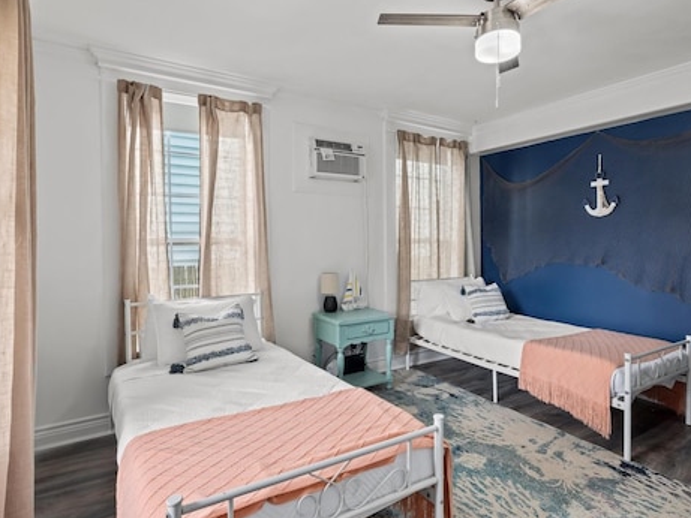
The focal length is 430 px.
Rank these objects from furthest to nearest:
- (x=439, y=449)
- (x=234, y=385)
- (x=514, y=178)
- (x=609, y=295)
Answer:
(x=514, y=178)
(x=609, y=295)
(x=234, y=385)
(x=439, y=449)

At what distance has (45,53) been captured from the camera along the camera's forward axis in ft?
9.35

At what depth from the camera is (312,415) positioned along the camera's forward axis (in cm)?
194

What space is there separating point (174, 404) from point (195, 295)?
4.57 ft

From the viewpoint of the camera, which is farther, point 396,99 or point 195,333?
point 396,99

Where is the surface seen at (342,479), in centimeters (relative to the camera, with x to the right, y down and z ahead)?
(-1, 78, 150)

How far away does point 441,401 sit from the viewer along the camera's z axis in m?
3.47

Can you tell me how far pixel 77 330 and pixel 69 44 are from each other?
1881mm

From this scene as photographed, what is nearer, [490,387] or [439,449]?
[439,449]

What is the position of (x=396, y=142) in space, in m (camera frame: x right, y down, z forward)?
(0.52, -1.17, 4.31)

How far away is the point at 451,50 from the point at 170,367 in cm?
275

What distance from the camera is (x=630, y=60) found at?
3006 millimetres

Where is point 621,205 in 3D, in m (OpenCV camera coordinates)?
(2.40, -0.46, 3.62)

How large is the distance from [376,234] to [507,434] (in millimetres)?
2128

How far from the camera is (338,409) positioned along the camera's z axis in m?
2.00

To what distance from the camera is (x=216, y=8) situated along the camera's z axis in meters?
2.47

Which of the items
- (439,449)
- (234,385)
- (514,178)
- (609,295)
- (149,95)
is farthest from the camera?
(514,178)

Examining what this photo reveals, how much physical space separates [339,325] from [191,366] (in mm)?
1265

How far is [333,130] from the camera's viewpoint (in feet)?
13.0

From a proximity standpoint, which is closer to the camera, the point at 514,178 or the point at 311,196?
the point at 311,196

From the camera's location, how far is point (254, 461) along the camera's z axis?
1.54m

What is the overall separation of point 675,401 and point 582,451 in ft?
3.59

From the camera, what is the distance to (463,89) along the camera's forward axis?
143 inches
